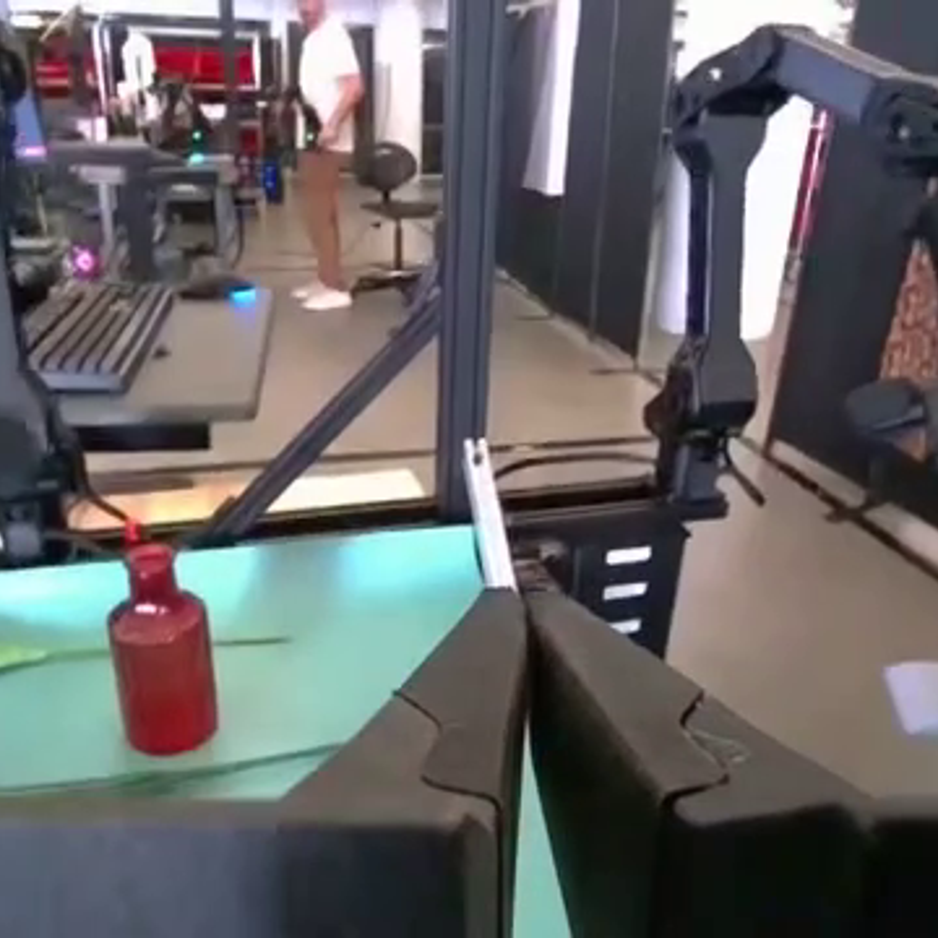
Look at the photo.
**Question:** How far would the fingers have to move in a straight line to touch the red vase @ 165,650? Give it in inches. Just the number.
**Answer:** 17.1

